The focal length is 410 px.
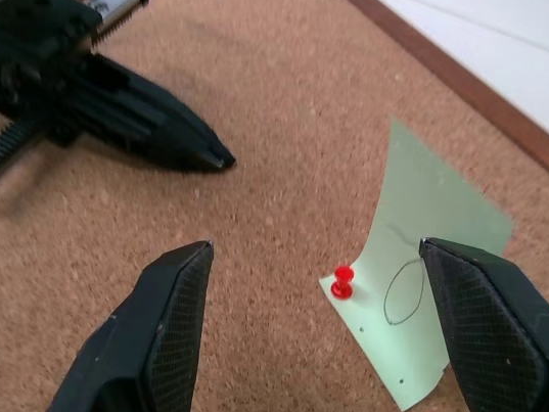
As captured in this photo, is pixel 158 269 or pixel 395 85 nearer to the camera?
pixel 158 269

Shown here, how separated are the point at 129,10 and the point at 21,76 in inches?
2.33

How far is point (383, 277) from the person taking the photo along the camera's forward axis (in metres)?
0.15

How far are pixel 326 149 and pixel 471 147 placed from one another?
69 mm

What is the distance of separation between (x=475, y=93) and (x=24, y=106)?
22.1cm

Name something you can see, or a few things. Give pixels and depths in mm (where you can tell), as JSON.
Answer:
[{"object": "red pushpin", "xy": [342, 279], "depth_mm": 135}, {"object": "small green note", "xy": [419, 237]}]

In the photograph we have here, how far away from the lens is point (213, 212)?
0.17 m

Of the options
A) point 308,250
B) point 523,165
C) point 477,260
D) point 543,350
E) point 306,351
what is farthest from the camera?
point 523,165

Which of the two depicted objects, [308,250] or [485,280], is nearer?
[485,280]

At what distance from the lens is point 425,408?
0.12m

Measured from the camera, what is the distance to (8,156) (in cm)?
16.3

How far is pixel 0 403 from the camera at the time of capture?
0.12 metres

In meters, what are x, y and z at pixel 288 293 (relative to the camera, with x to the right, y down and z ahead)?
(0.005, 0.032, 0.145)

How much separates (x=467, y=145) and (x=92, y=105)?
171 mm

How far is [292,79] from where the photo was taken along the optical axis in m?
0.23

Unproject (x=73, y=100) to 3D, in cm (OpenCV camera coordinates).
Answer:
(-8.4, -4.4, 16.8)

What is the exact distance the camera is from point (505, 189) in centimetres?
17.4

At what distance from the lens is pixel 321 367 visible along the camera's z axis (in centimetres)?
12.8
